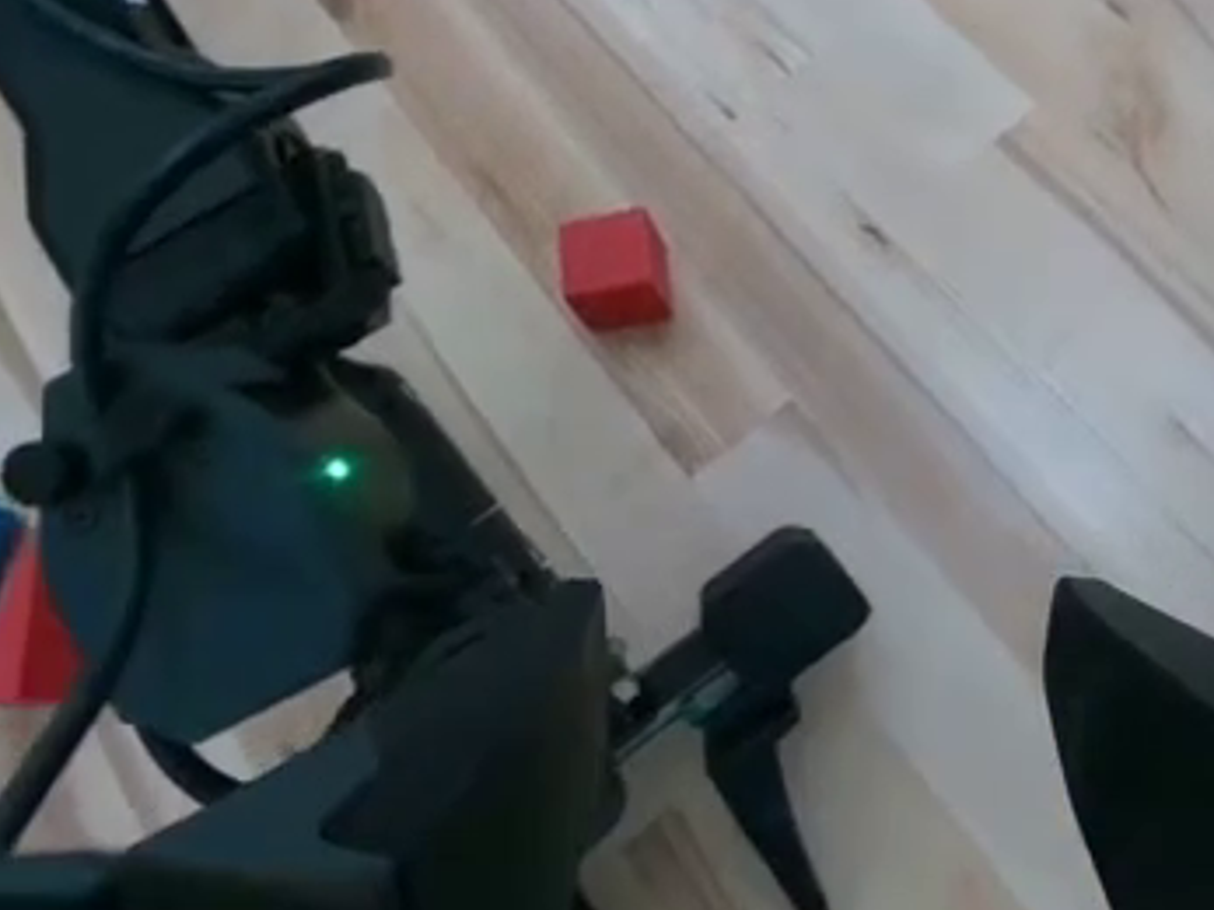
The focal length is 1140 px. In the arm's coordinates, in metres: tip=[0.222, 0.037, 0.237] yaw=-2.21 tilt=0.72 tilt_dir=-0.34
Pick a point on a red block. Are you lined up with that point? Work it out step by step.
Red block: at (617, 288)
Spot straight below the gripper: (967, 763)
Error right in the picture ~ -0.103 m
Error up in the picture ~ 0.149 m
Picture right, in the arm's axes = (cos(yaw), sin(yaw)) = (cos(-2.21), sin(-2.21)) = (-0.597, -0.803)
Picture up, in the arm's axes = (-sin(yaw), cos(yaw)) = (0.803, -0.597)
Move = error right * picture right + error up * picture up = -0.103 * (-0.597, -0.803) + 0.149 * (0.803, -0.597) = (0.181, -0.006) m
New position = tip + move = (0.222, 0.037) + (0.181, -0.006) = (0.403, 0.031) m
Distance to move = sqrt(0.181**2 + (-0.006)**2) = 0.181 m
Lined up (within 0.02 m)? 0.181 >= 0.02, so no
